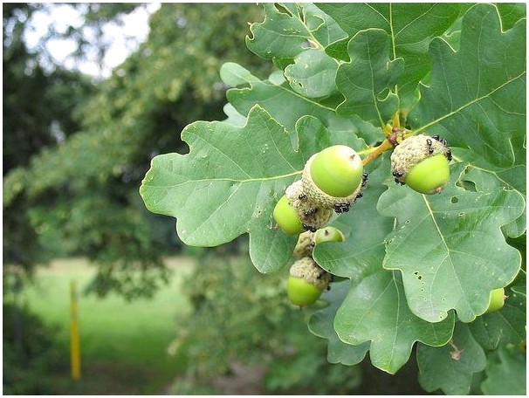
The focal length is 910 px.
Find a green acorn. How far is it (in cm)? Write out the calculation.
Pixel: (334, 177)
Endpoints: (322, 206), (346, 147)
Apparent span = sqrt((346 - 322)^2 + (206 - 147)^2) = 64 px
Real span: about 2.0 cm
Depth = focal length * real span / apparent span = 910 * 2.0 / 64 = 28.4 cm
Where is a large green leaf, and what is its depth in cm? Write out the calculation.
Pixel: (236, 181)
Endpoints: (154, 212), (349, 133)
Apparent span = sqrt((349 - 154)^2 + (212 - 133)^2) = 210 px
Real span: about 7.1 cm
Depth = focal length * real span / apparent span = 910 * 7.1 / 210 = 30.8 cm
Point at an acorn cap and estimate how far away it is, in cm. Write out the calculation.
Pixel: (323, 195)
Endpoints: (301, 177), (348, 205)
Apparent span = sqrt((348 - 301)^2 + (205 - 177)^2) = 55 px
Real span: about 1.7 cm
Depth = focal length * real span / apparent span = 910 * 1.7 / 55 = 28.1 cm
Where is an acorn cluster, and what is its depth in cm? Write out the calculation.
Pixel: (340, 193)
Endpoints: (287, 284), (436, 135)
Apparent span = sqrt((436 - 287)^2 + (284 - 135)^2) = 211 px
Real span: about 6.6 cm
Depth = focal length * real span / apparent span = 910 * 6.6 / 211 = 28.5 cm
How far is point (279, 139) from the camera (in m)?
0.312
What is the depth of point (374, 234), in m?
0.327
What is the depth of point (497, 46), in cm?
29.0
